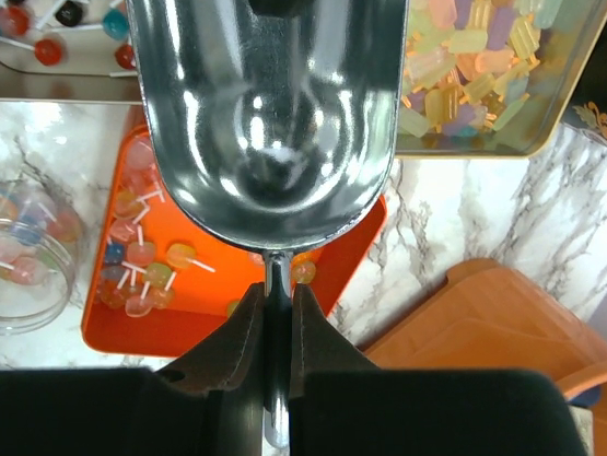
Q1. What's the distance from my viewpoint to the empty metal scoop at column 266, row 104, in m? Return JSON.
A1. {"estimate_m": 0.102}

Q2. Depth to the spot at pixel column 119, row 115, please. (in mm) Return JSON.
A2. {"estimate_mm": 282}

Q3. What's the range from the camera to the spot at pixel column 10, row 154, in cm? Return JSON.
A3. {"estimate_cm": 27.7}

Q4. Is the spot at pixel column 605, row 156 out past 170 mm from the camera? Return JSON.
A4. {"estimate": true}

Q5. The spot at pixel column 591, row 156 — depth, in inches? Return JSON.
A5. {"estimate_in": 16.4}

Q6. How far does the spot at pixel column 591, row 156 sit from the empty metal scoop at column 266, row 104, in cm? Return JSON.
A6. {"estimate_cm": 42.8}

